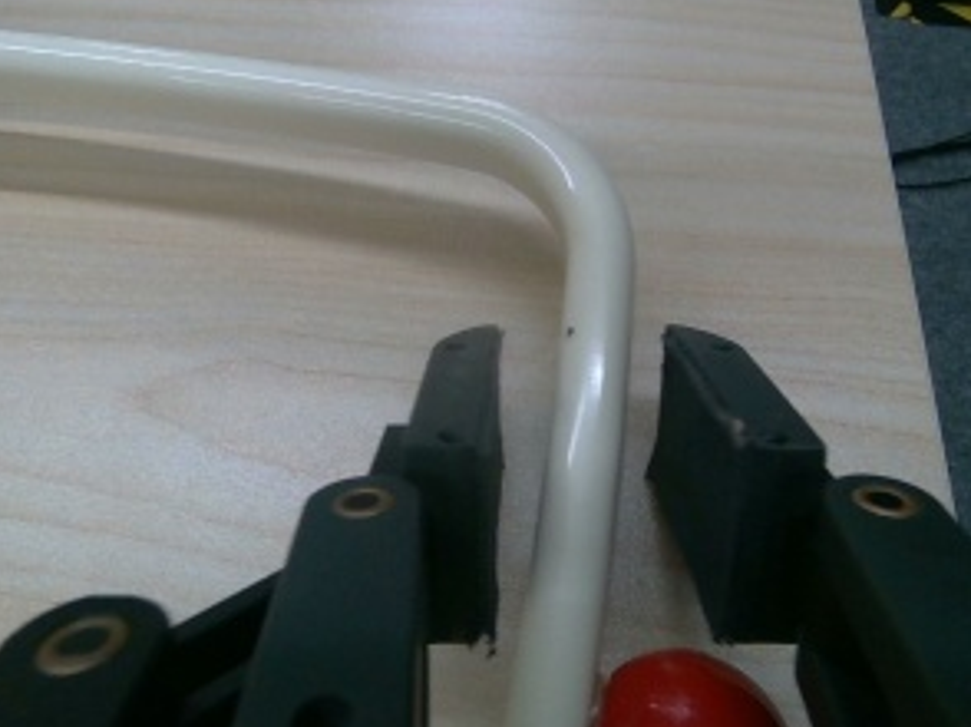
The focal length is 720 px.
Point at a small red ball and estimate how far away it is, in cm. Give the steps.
Pixel: (682, 695)
Opposite edges: (602, 690), (757, 690)
Apparent size = 757 - 602 = 155 px
True size ≈ 1.5 cm
Distance from the camera = focal length * true size / apparent size = 720 * 1.5 / 155 = 7.0 cm
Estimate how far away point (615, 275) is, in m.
0.08
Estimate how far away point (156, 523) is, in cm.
10.9
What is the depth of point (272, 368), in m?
0.12
